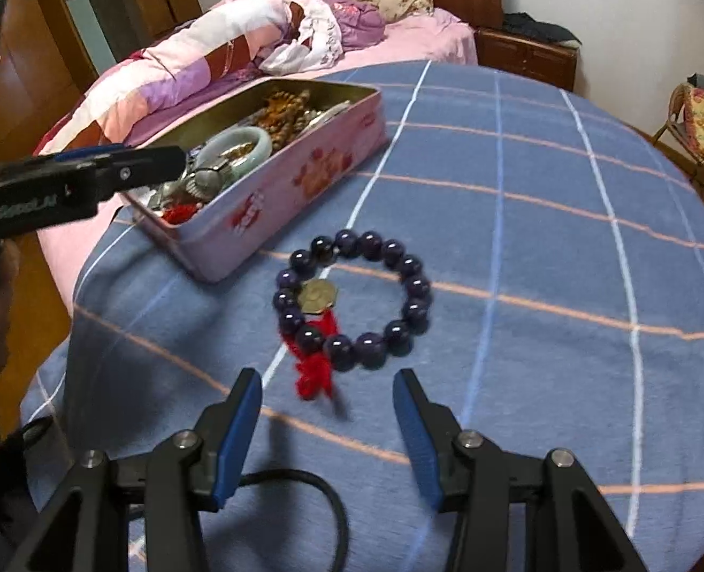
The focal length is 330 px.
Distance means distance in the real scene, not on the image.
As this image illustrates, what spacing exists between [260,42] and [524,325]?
1.140 meters

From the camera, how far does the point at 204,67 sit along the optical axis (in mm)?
762

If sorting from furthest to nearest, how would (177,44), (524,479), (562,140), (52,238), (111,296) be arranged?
1. (177,44)
2. (52,238)
3. (562,140)
4. (111,296)
5. (524,479)

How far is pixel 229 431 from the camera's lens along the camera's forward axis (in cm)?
7.9

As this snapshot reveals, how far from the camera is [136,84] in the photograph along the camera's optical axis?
678 mm

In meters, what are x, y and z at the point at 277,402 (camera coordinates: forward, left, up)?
(0.138, 0.033, -0.052)

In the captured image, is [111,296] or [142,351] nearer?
[142,351]

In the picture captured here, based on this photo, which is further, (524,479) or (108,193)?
(108,193)

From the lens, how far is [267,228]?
0.199 metres

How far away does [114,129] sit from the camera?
68.4 centimetres

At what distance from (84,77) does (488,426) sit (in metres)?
2.989

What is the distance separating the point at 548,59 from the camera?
42.33 inches

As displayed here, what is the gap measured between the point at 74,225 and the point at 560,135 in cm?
93.4

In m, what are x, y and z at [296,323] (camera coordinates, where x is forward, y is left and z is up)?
(0.155, 0.027, -0.018)

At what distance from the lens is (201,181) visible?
0.717 ft

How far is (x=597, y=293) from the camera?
0.486ft

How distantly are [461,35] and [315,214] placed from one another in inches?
60.79

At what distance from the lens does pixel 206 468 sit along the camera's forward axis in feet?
0.215

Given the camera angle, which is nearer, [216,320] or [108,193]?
[108,193]

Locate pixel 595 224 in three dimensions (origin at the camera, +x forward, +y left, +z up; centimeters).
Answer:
(17.7, -16.9, 4.3)

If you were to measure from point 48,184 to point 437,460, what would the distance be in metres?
0.147

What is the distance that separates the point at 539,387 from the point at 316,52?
3.597 ft

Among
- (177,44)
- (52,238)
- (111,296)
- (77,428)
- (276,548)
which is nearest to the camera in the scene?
(276,548)
